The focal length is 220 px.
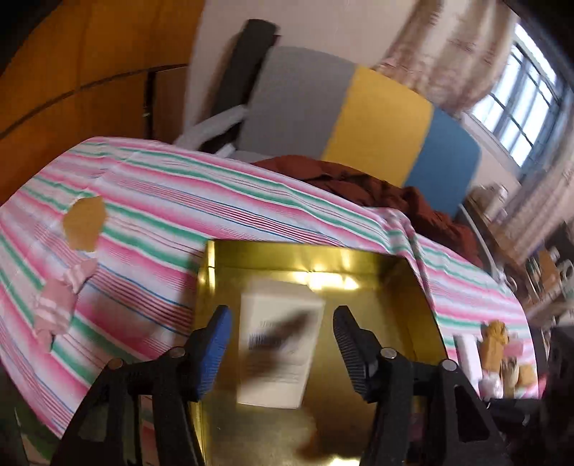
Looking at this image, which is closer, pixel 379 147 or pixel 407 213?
pixel 407 213

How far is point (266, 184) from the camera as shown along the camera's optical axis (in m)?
0.410

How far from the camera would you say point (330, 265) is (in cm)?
29.5

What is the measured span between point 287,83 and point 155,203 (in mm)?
781

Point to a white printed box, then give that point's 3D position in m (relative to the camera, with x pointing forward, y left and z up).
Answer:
(278, 344), at (0.111, 0.002, -0.050)

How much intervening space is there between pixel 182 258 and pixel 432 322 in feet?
1.090

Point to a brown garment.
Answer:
(377, 189)

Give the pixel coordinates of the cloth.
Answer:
(84, 223)

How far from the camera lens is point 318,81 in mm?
703

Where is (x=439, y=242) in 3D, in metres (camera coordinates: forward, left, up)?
(0.566, -0.493, 0.027)

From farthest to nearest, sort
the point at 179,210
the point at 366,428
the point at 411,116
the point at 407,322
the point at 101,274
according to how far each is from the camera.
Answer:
the point at 411,116
the point at 179,210
the point at 407,322
the point at 101,274
the point at 366,428

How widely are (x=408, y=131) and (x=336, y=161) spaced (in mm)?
365

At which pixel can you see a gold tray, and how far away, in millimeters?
[287,254], 270 millimeters

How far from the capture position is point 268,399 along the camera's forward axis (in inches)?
4.59

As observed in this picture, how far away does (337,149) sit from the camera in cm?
84.5

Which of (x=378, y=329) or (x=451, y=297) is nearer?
(x=378, y=329)

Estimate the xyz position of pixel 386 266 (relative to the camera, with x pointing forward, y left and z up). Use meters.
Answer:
(0.306, -0.158, -0.023)

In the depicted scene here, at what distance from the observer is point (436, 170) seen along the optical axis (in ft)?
2.601

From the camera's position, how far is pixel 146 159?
1.268 feet

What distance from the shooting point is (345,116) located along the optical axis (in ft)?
2.493

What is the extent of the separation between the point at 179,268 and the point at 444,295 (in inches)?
18.51
